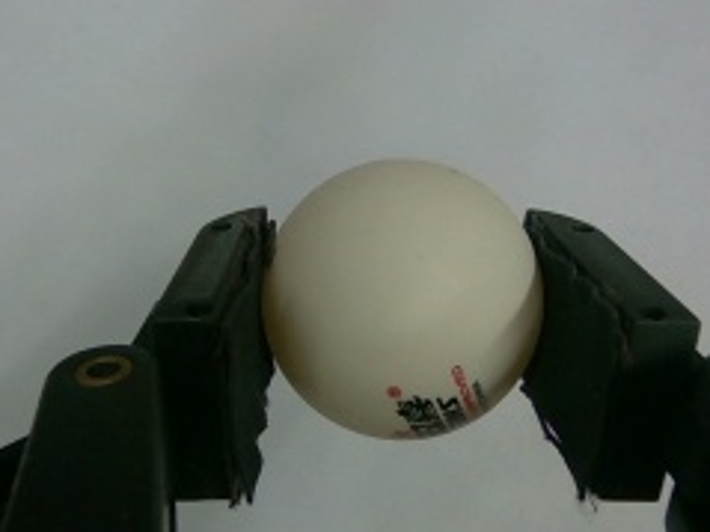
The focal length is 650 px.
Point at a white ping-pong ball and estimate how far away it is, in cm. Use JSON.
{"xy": [402, 277], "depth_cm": 8.1}
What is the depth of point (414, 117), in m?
0.237
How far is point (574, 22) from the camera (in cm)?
25.4
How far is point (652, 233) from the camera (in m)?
0.230
